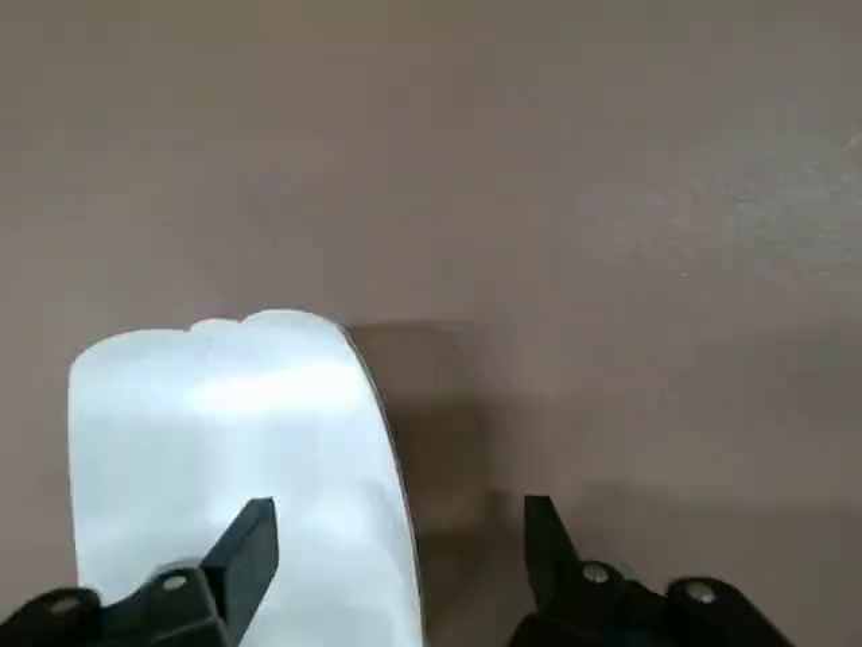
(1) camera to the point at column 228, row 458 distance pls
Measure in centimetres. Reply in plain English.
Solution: The distance from the camera to the point at column 228, row 458 is 17 centimetres.
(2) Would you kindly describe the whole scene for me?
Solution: A shiny white object with rounded upper corners lies on a plain brownish surface, at the lower left of the view. Two black gripper fingers reach in from the bottom edge, and the left one overlaps the white object. The rest of the surface is mostly empty, with some soft shadows.
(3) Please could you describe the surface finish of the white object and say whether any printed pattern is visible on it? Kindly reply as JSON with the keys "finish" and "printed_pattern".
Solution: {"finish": "glossy", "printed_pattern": false}
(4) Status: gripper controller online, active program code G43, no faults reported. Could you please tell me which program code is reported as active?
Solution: The active program code is G43.
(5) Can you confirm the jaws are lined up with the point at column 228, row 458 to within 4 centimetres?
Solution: no
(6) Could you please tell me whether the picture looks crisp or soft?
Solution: The picture looks rather soft, with little fine detail.
